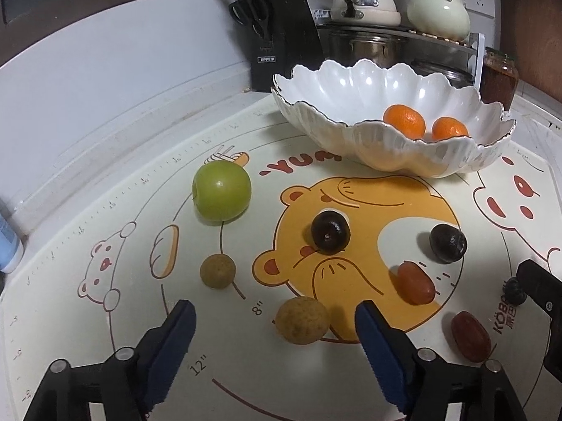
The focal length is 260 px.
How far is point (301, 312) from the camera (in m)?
0.12
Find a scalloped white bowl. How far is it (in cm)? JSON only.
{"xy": [338, 105], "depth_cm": 31.8}
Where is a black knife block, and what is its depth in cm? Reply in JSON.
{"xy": [294, 45], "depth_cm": 37.2}
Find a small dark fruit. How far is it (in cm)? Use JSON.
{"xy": [446, 239], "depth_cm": 14.1}
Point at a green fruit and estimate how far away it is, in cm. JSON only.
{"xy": [220, 185], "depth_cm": 17.9}
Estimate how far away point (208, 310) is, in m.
0.15
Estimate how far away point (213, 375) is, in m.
0.13
